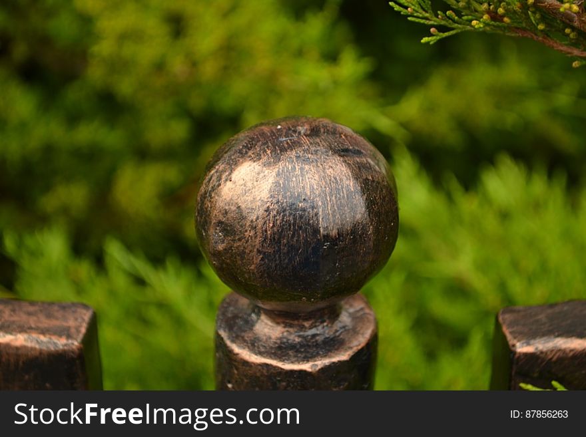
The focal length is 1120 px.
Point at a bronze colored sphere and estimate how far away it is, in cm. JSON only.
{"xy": [297, 213], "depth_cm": 40.7}
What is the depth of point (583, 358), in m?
0.457
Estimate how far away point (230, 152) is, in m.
0.425
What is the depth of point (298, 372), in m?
0.442
